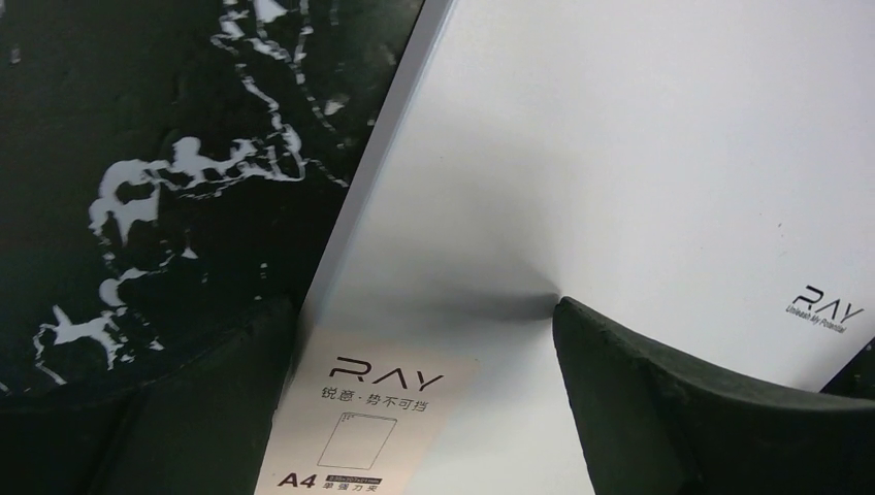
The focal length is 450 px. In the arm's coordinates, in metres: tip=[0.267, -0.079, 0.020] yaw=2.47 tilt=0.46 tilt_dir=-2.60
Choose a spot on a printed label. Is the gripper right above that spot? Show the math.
Printed label: at (371, 413)
Going straight down, the gripper lands at: (422, 304)
Gap right in the picture: about -0.019 m
Gap up in the picture: about -0.041 m
Picture right, in the arm's axes = (cos(yaw), sin(yaw)) = (cos(2.47), sin(2.47)) = (-0.783, 0.622)
Picture up, in the arm's axes = (-sin(yaw), cos(yaw)) = (-0.622, -0.783)
Move = gap right * picture right + gap up * picture up = -0.019 * (-0.783, 0.622) + (-0.041) * (-0.622, -0.783) = (0.040, 0.020) m
Target = tip + move = (0.267, -0.079) + (0.040, 0.020) = (0.307, -0.059) m
Length of the move = sqrt(0.040^2 + 0.020^2) = 0.045 m
Lined up (within 0.02 m)? 0.045 >= 0.02, so no
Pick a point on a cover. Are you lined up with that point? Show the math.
Cover: at (619, 155)
Going straight down, the gripper lands at: (422, 304)
Gap right in the picture: about 0.060 m
Gap up in the picture: about 0.049 m
Picture right, in the arm's axes = (cos(yaw), sin(yaw)) = (cos(2.47), sin(2.47)) = (-0.783, 0.622)
Picture up, in the arm's axes = (-sin(yaw), cos(yaw)) = (-0.622, -0.783)
Move = gap right * picture right + gap up * picture up = 0.060 * (-0.783, 0.622) + 0.049 * (-0.622, -0.783) = (-0.077, -0.001) m
Target = tip + move = (0.267, -0.079) + (-0.077, -0.001) = (0.190, -0.080) m
Length of the move = sqrt((-0.077)^2 + (-0.001)^2) = 0.077 m
Lined up (within 0.02 m)? 0.077 >= 0.02, so no
